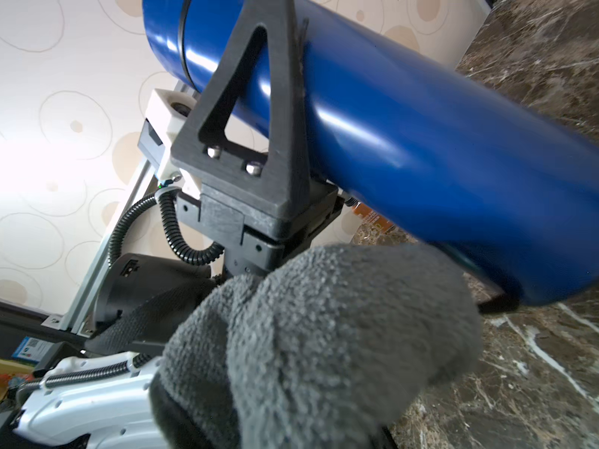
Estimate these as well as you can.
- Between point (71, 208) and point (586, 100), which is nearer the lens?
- point (586, 100)
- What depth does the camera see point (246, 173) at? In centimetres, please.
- about 9.8 cm
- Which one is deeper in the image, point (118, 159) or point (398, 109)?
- point (118, 159)
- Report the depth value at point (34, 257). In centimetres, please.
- about 48.3 cm
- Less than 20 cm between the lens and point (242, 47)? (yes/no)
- yes
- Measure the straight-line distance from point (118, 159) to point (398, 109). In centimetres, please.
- about 53.1 cm
